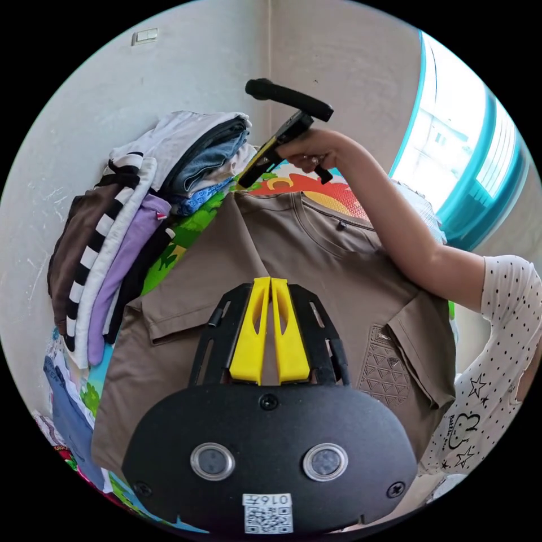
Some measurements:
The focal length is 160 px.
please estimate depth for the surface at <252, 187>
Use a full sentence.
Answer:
The range from the camera to the surface at <252, 187> is 420 mm.
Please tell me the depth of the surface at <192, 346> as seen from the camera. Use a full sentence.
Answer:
In camera coordinates, the surface at <192, 346> has a depth of 223 mm.
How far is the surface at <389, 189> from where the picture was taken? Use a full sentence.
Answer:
Judging by eye, the surface at <389, 189> is 197 mm from the camera.
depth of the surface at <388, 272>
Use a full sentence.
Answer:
The photo places the surface at <388, 272> at a depth of 278 mm.
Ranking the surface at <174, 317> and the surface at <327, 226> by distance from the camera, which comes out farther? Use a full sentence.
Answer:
As for the surface at <174, 317> and the surface at <327, 226>, the farther away is the surface at <327, 226>.
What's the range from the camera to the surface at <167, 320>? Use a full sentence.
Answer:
The surface at <167, 320> is at a depth of 236 mm.
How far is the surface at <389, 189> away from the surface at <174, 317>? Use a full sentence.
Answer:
A straight line from the surface at <389, 189> to the surface at <174, 317> would be 425 mm long.
